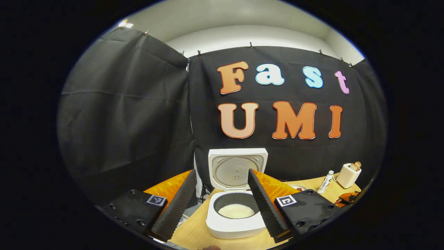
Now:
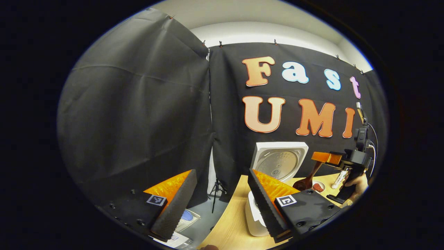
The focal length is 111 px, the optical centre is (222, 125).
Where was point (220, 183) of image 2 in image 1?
[206, 187]
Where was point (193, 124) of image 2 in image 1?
[172, 133]
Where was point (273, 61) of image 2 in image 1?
[247, 66]
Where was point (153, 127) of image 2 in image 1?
[133, 137]
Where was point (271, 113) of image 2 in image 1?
[245, 118]
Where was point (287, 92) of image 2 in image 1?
[261, 96]
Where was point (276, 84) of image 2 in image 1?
[250, 89]
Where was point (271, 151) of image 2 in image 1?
[223, 157]
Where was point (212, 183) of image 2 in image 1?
[200, 187]
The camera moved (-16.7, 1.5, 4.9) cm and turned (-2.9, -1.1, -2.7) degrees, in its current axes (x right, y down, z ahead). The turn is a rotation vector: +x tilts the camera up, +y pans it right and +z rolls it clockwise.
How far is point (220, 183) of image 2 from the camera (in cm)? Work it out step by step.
In image 1: (206, 187)
Lens distortion: too large to triangulate
Estimated depth ≈ 105.8 cm
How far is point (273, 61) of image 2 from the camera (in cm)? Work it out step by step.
In image 1: (247, 66)
Lens distortion: too large to triangulate
Estimated depth ≈ 67.7 cm
